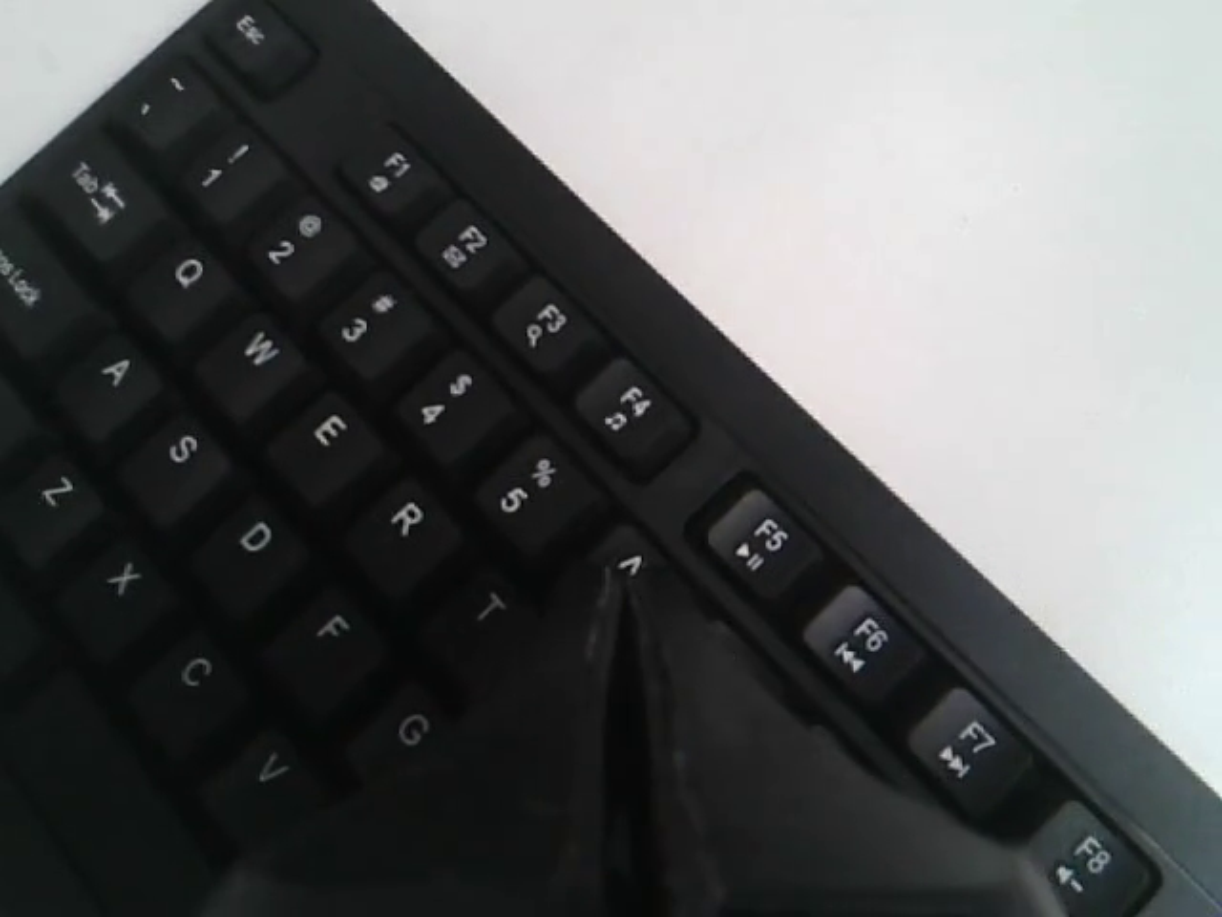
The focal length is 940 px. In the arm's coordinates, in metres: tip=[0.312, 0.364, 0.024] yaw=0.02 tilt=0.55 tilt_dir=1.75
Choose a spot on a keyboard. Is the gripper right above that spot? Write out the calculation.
Keyboard: at (340, 381)
Going straight down, the gripper lands at: (627, 677)
Offset right in the image ~ -0.046 m
Offset up in the image ~ 0.044 m
Image right, in the arm's axes = (cos(yaw), sin(yaw)) = (cos(0.02), sin(0.02)) = (1.000, 0.020)
Image up, in the arm's axes = (-sin(yaw), cos(yaw)) = (-0.020, 1.000)
Move = offset right * image right + offset up * image up = -0.046 * (1.000, 0.020) + 0.044 * (-0.020, 1.000) = (-0.047, 0.043) m
Goal = tip + move = (0.312, 0.364) + (-0.047, 0.043) = (0.265, 0.407) m
Length of the move = sqrt((-0.047)**2 + 0.043**2) = 0.064 m
Lined up (within 0.02 m)? 0.064 >= 0.02, so no
